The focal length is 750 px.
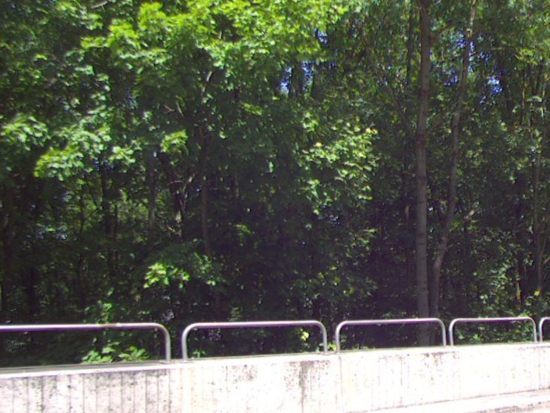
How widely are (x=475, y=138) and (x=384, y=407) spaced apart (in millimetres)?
9548

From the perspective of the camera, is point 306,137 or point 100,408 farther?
point 306,137

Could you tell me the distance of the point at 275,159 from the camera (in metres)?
12.9

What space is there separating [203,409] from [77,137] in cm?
444

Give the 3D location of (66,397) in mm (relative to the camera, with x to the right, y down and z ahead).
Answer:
(-1904, 1697, 7041)

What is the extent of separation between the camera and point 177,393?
767 centimetres

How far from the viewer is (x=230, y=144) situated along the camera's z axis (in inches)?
443

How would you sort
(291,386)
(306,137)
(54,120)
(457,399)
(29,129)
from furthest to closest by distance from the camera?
(306,137)
(54,120)
(29,129)
(457,399)
(291,386)

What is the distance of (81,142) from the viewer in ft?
34.8

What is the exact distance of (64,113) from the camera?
1172 centimetres

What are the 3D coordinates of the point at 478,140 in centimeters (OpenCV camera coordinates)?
(579, -182, 2109)

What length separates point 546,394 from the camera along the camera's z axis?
33.9 ft

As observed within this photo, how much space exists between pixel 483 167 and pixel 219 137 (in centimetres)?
939

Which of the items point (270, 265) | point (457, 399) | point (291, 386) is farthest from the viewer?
point (270, 265)

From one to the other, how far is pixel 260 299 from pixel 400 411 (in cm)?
538

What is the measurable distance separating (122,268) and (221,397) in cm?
625

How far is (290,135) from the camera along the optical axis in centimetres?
1376

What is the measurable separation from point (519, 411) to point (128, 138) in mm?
6604

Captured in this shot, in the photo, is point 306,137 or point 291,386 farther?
point 306,137

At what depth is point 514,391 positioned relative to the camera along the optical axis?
10.6 meters

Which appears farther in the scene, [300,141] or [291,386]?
[300,141]

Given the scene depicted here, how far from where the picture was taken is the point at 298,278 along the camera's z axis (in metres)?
13.4

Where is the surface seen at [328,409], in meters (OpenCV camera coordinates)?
(0.63, 2.30, 8.70)
